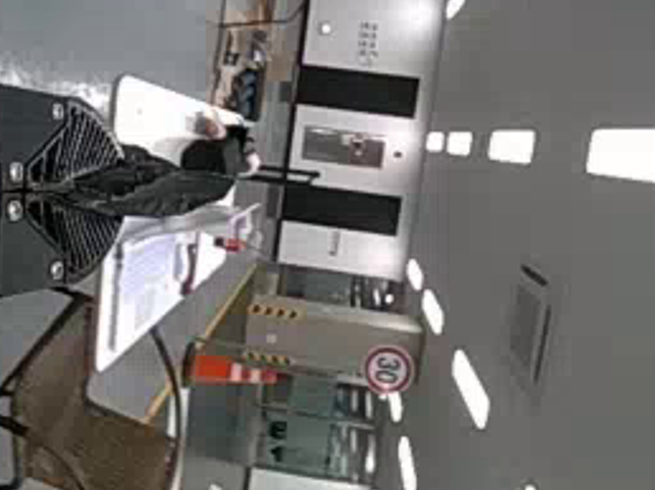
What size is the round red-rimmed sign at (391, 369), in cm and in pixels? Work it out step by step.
Physical size ≈ 44.6 cm
Edge pixels: (364, 369), (412, 369)
Size in pixels = 412 − 364 = 48 px
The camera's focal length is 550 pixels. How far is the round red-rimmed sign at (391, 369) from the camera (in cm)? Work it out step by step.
Depth = focal length × physical size ÷ size in pixels = 550 × 44.6 ÷ 48 = 511.0 cm
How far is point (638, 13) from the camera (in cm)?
312.0
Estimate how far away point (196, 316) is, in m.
5.439
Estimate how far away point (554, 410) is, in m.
3.462
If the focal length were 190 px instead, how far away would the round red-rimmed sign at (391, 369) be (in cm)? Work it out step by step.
Depth = focal length × physical size ÷ size in pixels = 190 × 44.6 ÷ 48 = 176.5 cm
